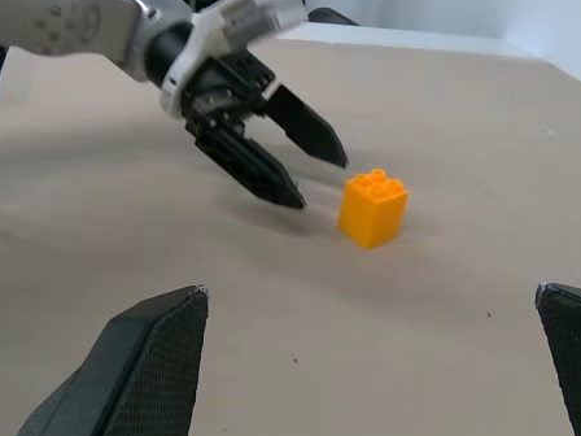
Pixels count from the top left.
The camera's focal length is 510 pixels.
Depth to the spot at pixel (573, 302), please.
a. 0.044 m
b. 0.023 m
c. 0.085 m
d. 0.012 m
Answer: c.
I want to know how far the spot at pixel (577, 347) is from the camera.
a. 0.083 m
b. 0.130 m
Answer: a.
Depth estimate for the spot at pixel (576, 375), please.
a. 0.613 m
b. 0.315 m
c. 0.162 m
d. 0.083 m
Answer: d.
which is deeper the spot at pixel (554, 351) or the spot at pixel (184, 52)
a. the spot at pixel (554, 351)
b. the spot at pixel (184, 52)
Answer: b.
